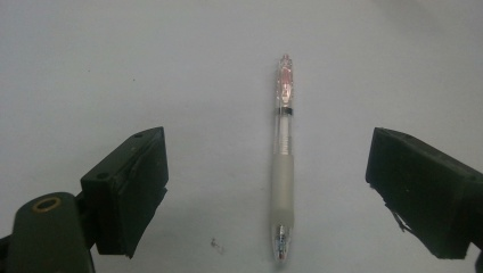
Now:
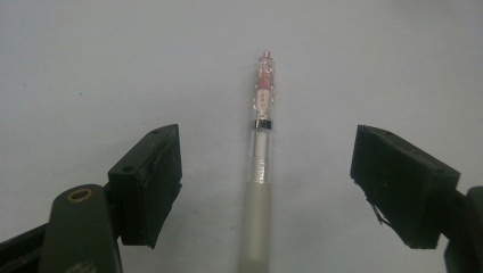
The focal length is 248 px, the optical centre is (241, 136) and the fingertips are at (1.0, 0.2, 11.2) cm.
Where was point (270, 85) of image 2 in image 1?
[291, 81]
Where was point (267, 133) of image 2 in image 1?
[289, 118]
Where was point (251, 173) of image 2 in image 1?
[276, 148]
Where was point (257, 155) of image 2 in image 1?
[282, 134]
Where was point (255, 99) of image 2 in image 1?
[278, 91]
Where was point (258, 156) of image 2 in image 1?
[282, 135]
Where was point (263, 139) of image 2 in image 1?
[286, 122]
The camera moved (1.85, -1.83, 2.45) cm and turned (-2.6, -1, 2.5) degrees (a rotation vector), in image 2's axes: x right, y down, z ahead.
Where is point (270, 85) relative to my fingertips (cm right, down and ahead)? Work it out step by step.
Same point in image 1: (291, 81)
Lens distortion: small
Corrected for the turn = (291, 81) rotated by (2.6, 1, -2.5) degrees = (293, 67)
Parallax in x = 293 − 270 = 23 px
Pixels from centre = 293 − 241 = 52 px
Depth = (focal length × move right − pixels from centre × move ahead) / parallax = (248 × 1.85 − 52 × 2.45) / 23 = (458.8 − 127.4) / 23 = 331.4 / 23 = 14.4 cm
Right of the camera = (x − centre x) × depth / focal length = (270 − 241) × 14.4 / 248 = 1.7 cm
Down from the camera = (y − centre y) × depth / focal length = (85 − 136) × 14.4 / 248 = -3.0 cm
Offset = (right, down, depth) − fingertips = (1.7, -3.0, 14.4) − (1.0, 0.2, 11.2) = (0.7, -3.2, 3.2) cm
Would the fingertips close on that exact spot? no
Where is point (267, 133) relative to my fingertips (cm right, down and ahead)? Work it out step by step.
Same point in image 1: (289, 118)
Lens distortion: small
Corrected for the turn = (289, 118) rotated by (2.6, 1, -2.5) degrees = (293, 104)
Parallax in y = 104 − 133 = -29 px
Pixels from centre = 104 − 136 = -32 px
Depth = (focal length × move down − pixels from centre × move ahead) / parallax = (248 × (-1.83) − (-32) × 2.45) / (-29) = (-453.84 − (-78.4)) / (-29) = -375.44 / (-29) = 12.9 cm
Right of the camera = (x − centre x) × depth / focal length = (267 − 241) × 12.9 / 248 = 1.4 cm
Down from the camera = (y − centre y) × depth / focal length = (133 − 136) × 12.9 / 248 = -0.2 cm
Offset = (right, down, depth) − fingertips = (1.4, -0.2, 12.9) − (1.0, 0.2, 11.2) = (0.4, -0.4, 1.7) cm
Would the fingertips close on that exact spot? no
